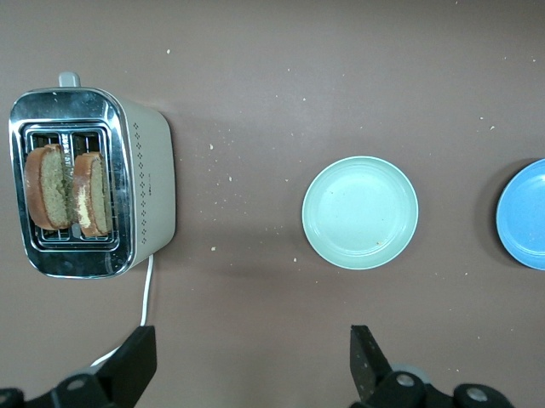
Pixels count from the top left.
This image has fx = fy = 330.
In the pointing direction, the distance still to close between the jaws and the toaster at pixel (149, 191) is 0.314 meters.
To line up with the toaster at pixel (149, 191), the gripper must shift left.
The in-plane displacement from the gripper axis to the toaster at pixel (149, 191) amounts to 0.171 meters left and 0.058 meters up.
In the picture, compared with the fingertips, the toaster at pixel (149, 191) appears higher.
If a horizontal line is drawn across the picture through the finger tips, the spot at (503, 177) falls above it.
